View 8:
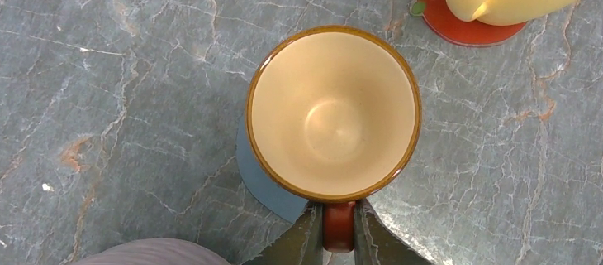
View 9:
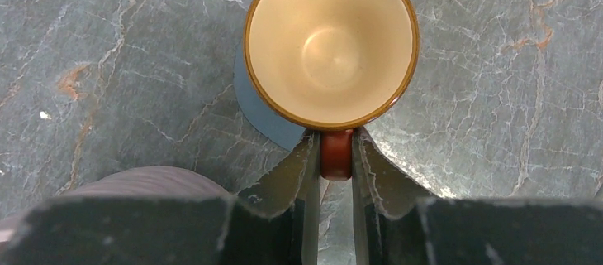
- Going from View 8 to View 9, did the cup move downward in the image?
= no
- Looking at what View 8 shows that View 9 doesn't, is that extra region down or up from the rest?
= up
